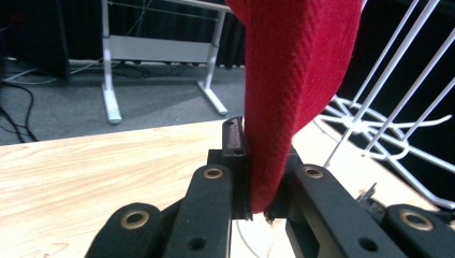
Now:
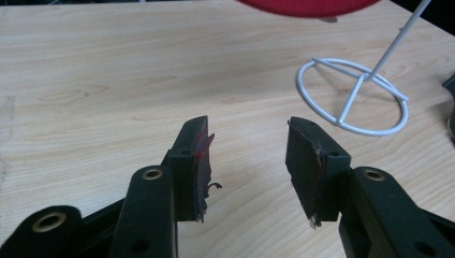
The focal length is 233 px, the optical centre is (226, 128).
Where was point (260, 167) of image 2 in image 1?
out of view
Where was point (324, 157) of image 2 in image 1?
on the gripper
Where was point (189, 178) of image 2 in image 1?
on the gripper
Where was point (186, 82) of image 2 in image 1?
hidden
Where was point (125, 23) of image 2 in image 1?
[89, 160]
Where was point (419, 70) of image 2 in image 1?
hidden
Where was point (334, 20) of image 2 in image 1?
hidden
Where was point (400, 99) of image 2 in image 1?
hidden
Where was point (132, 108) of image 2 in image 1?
out of view
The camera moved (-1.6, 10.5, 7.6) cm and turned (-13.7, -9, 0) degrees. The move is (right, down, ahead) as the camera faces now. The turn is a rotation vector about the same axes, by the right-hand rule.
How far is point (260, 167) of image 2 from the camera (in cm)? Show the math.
Match in image 1: out of view, so can't triangulate
Depth by eye ≈ 20.3 cm
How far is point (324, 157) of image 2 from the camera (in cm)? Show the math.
Match in image 1: it moves with the camera, so can't triangulate
Depth by eye ≈ 7.4 cm
